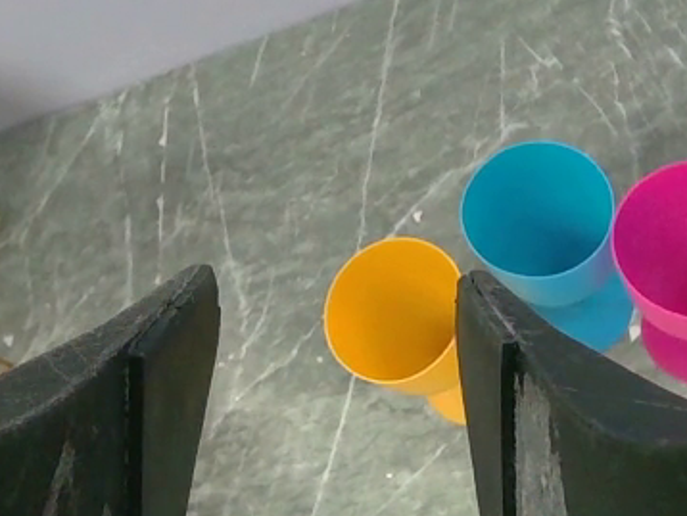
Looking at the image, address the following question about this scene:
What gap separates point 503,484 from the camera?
0.340 feet

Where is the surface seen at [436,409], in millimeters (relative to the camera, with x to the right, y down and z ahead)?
(67, 108, 555)

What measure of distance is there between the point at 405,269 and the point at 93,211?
1.464ft

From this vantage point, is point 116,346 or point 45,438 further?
point 116,346

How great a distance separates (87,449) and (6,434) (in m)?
0.016

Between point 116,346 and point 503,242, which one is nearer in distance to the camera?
point 116,346

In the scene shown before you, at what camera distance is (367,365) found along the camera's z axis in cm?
44.7

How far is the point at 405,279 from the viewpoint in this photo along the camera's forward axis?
469 millimetres

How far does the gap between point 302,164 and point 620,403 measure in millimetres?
628

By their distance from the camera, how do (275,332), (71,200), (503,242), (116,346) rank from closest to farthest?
(116,346)
(503,242)
(275,332)
(71,200)

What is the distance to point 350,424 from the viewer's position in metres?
0.587

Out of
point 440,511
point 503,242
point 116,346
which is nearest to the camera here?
point 116,346

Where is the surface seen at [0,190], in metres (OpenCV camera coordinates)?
(-0.390, -0.077, 0.863)

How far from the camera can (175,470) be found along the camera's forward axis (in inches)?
4.83

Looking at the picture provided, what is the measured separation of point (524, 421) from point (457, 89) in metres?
0.593

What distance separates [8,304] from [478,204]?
1.834ft

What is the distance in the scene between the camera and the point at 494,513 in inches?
4.47

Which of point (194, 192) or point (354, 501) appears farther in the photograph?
point (194, 192)

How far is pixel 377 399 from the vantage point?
23.02 inches

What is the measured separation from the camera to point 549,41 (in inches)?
24.84

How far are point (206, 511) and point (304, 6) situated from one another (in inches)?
18.75

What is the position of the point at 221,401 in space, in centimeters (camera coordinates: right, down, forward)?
(-10.1, 11.8, 64.2)

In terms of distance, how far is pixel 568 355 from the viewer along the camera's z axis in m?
0.096
